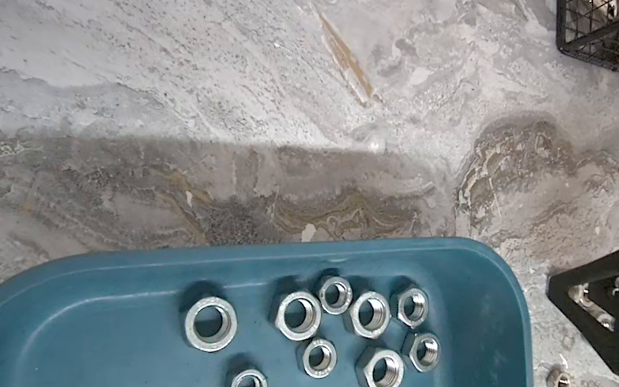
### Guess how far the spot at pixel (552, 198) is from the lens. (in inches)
13.2 inches

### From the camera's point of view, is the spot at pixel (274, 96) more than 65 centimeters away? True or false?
false

